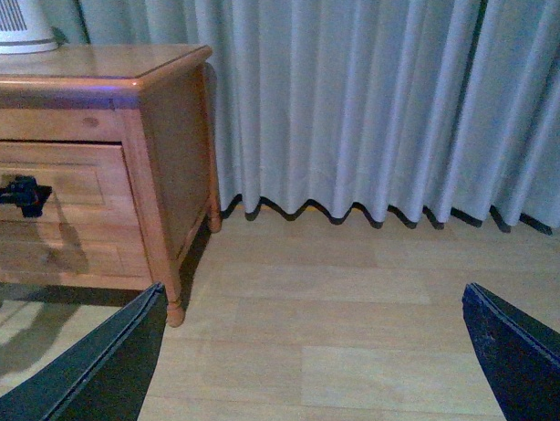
### how far away is the small orange-brown wooden nightstand @ [169, 156] from the camera in this shot
Use centimetres. A rough figure will do.
63 cm

### What is the depth value of the spot at [177, 359] in centimetres? A rough figure will do.
69 cm

### Looking at this photo, would you say the pale plank floor @ [356, 339] is nearer to the camera than the spot at [238, 133]?
Yes

### Tell me the distance from the viewpoint to the spot at [307, 205]. Use centimetres. A rough figure will do.
122 cm

